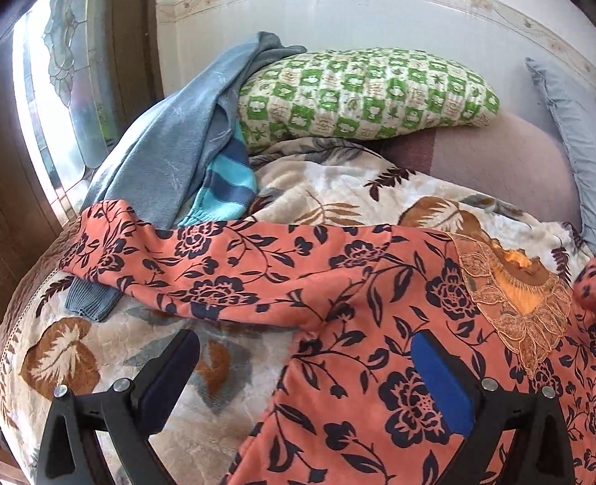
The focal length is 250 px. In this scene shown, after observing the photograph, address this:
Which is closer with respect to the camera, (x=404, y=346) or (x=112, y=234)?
(x=404, y=346)

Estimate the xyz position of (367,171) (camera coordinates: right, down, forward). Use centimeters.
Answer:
(12.2, -12.6, 41.5)

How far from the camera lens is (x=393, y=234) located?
10.79 inches

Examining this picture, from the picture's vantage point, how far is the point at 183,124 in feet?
1.11

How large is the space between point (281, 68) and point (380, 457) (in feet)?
1.82

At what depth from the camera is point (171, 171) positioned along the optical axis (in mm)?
340

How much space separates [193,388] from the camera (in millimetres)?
153

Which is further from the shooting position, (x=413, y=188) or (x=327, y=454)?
(x=413, y=188)

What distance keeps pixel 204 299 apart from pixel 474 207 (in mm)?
441

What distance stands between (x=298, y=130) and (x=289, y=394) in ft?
1.27

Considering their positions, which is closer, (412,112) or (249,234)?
(249,234)

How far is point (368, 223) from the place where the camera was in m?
0.33

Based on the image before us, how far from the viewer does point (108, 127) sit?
2.016ft

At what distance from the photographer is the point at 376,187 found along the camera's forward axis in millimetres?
385

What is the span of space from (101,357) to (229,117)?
1.177 ft

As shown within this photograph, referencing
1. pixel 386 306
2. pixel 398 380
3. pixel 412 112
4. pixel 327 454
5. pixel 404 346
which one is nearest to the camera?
pixel 327 454

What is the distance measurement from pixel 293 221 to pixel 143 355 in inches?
9.38

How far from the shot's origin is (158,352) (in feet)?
0.60

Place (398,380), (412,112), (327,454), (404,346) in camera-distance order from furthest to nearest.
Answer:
(412,112) > (404,346) > (398,380) > (327,454)

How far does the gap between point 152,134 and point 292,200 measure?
0.858 ft

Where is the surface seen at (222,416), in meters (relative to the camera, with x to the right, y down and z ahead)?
(-0.056, 0.123, 0.140)

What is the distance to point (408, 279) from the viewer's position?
219 millimetres

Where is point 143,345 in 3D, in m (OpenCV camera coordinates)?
(-0.146, 0.093, 0.185)
